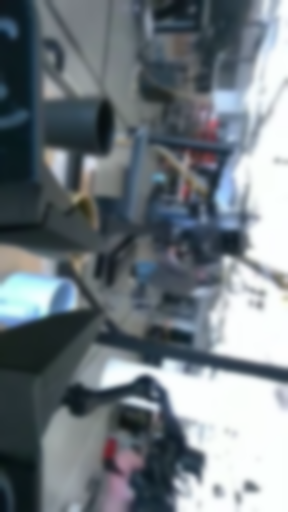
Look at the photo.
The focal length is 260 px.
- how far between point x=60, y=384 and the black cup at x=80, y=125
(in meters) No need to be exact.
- 0.3 m
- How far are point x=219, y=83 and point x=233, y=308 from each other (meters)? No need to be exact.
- 3.1 m
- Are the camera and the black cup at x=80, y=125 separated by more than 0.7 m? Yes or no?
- no
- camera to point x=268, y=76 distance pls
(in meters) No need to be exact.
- 3.2 m
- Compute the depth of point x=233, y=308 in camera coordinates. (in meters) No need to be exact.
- 3.4 m
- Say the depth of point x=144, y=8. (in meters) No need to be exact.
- 3.1 m
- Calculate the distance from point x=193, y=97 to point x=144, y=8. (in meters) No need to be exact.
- 1.2 m
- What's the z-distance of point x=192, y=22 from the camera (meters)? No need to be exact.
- 3.3 m
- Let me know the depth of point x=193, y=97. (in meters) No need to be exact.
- 3.7 m
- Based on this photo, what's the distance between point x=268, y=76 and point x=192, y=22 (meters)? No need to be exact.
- 1.2 m
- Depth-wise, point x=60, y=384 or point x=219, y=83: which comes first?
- point x=60, y=384
